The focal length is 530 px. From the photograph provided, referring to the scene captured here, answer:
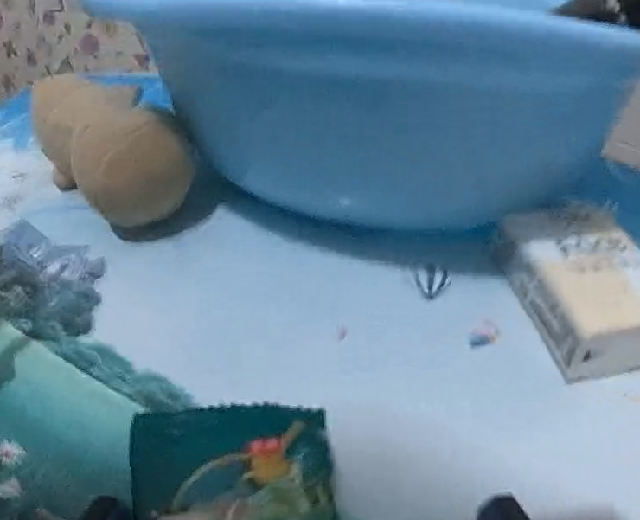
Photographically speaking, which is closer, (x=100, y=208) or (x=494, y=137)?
(x=494, y=137)

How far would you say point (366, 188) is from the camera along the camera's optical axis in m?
0.17

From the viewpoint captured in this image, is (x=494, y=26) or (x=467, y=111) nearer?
(x=494, y=26)

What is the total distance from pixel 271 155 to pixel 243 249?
0.04m

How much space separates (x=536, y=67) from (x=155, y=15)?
0.10 metres

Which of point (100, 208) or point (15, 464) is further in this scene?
point (100, 208)

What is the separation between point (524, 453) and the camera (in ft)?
0.41

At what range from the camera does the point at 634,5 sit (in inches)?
5.25

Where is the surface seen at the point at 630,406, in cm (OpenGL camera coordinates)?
(9.5, -4.0, -13.8)

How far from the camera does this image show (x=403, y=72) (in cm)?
13.0

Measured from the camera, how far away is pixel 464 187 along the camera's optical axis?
165 mm

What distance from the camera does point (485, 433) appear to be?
132mm

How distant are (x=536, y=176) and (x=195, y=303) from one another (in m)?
0.12

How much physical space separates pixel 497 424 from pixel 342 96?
0.10 m

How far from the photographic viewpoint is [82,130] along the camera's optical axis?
0.621ft

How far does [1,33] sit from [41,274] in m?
1.33

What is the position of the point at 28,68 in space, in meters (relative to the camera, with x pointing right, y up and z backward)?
(-0.731, 0.527, -1.165)

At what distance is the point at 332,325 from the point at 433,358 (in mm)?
33

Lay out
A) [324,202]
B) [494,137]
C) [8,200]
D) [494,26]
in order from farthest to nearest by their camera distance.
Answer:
[8,200] > [324,202] > [494,137] > [494,26]

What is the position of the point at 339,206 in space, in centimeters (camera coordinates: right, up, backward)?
(0.7, 1.8, -17.9)

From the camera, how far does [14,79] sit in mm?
1211

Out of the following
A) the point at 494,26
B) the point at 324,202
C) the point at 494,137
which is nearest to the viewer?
the point at 494,26

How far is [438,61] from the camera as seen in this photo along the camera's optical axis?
4.90 inches
